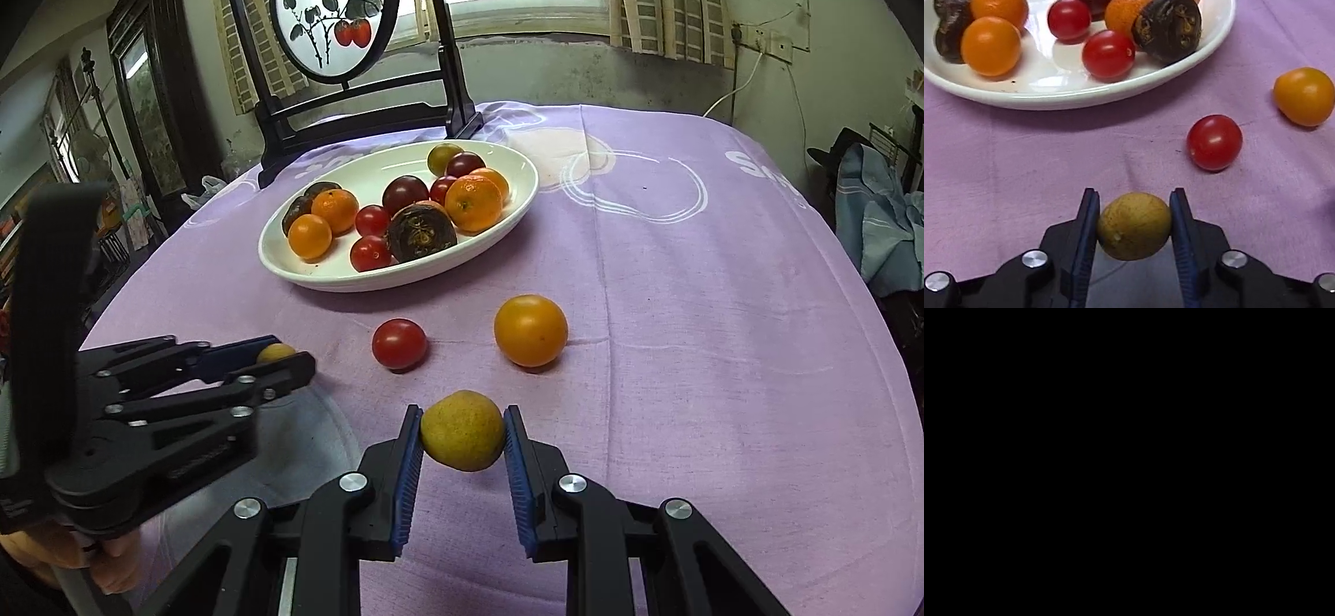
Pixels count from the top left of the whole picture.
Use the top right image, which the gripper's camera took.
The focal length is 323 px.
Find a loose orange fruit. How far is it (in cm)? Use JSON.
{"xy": [1305, 96], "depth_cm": 17.4}
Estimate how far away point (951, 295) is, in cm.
6.1
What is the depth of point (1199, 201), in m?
0.159
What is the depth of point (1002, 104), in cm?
15.5
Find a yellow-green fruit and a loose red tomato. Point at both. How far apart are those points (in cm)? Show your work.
Yellow-green fruit: at (1134, 226), depth ≈ 10.6 cm
Loose red tomato: at (1214, 141), depth ≈ 16.0 cm
Difference across the image ≈ 4.8 cm
Depth difference = 16.0 - 10.6 = 5.4 cm
Total distance = √(difference across the image² + depth difference²) = √(4.8² + 5.4²) = 7.2 cm
